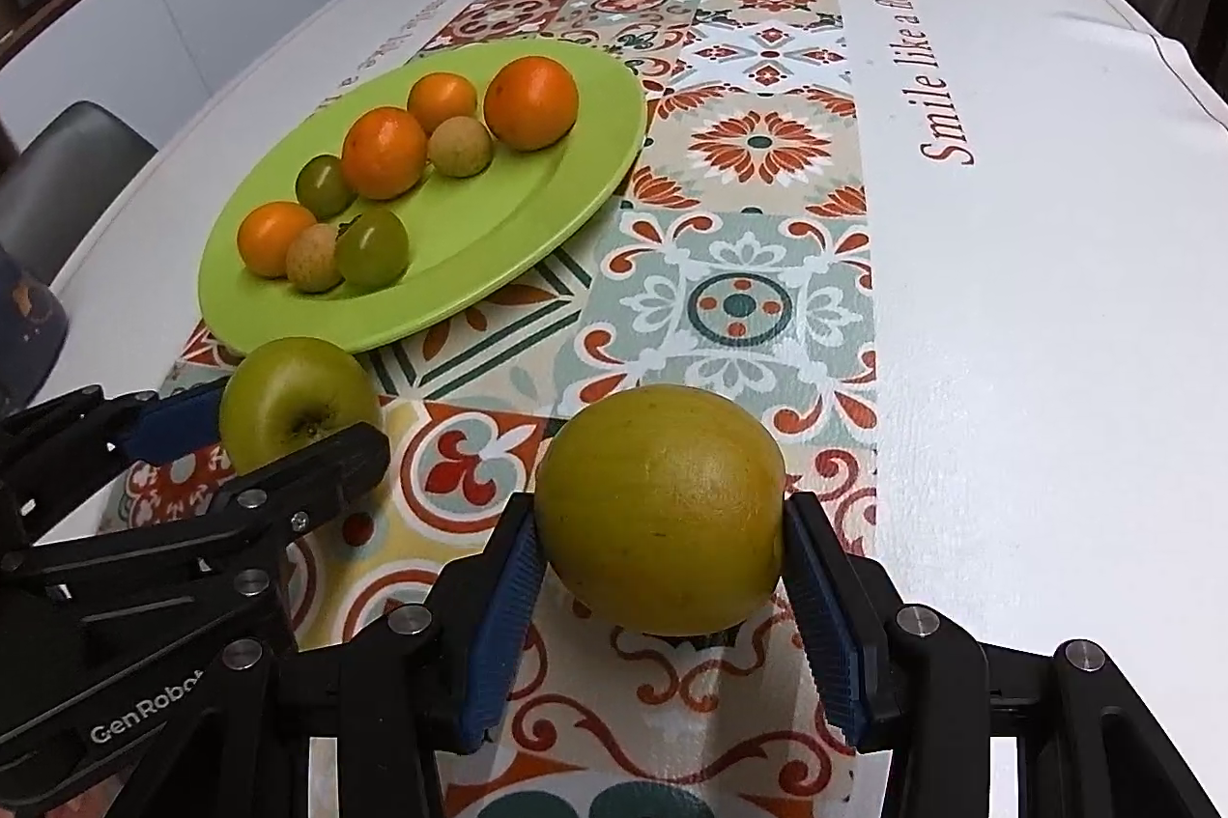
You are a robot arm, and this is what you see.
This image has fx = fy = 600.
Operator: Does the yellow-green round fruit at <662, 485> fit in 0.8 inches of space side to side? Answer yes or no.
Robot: no
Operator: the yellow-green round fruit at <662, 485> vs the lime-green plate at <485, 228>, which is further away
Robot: the lime-green plate
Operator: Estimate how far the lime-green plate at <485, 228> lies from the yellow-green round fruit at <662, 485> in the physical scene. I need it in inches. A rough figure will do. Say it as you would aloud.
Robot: six inches
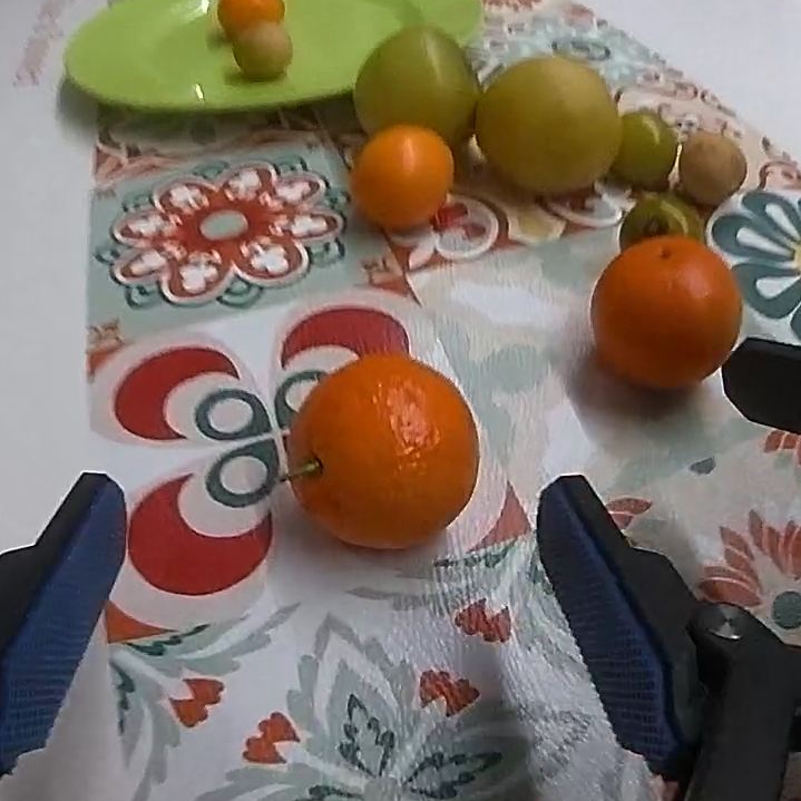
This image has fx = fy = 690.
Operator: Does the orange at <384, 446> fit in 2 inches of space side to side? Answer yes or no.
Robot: yes
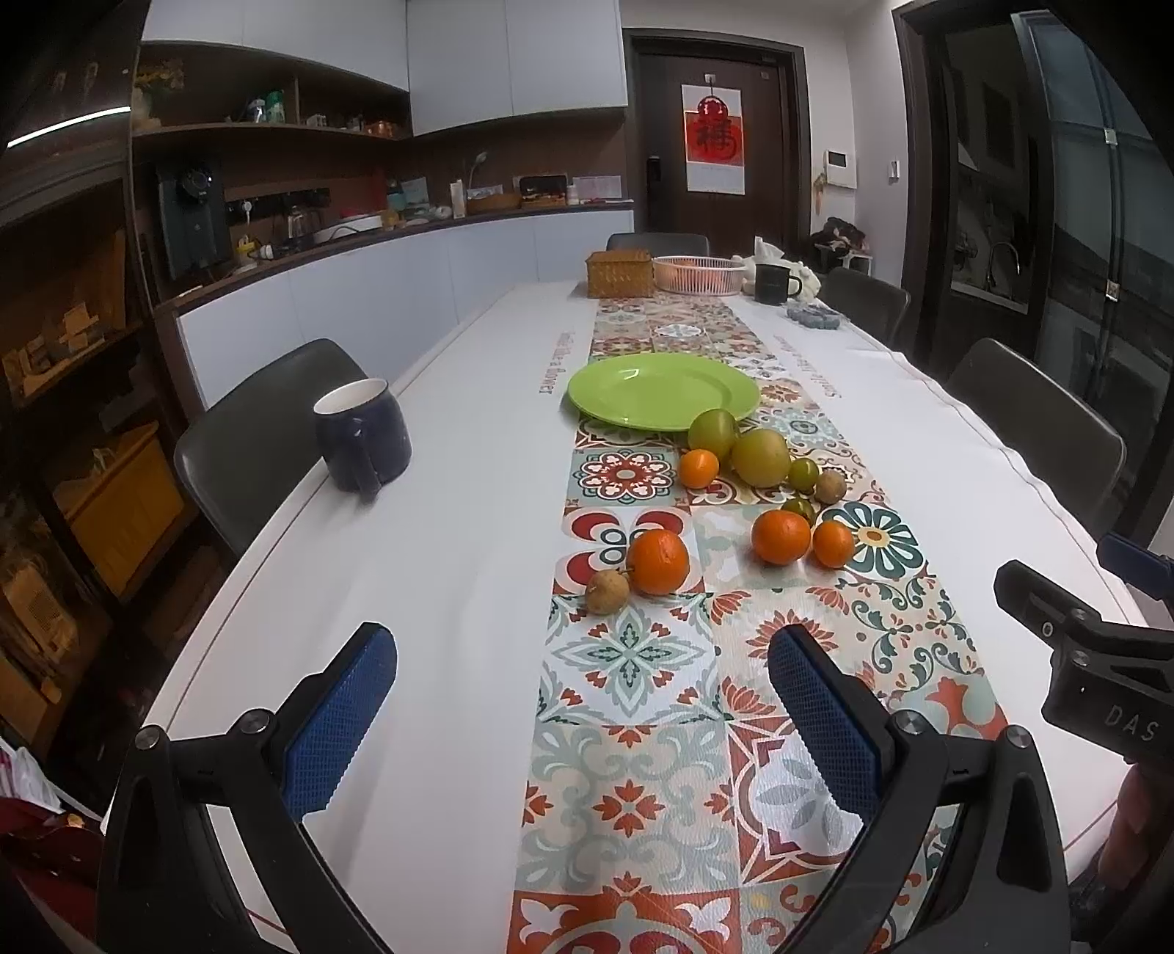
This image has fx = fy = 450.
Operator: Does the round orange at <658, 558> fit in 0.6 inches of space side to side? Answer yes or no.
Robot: no
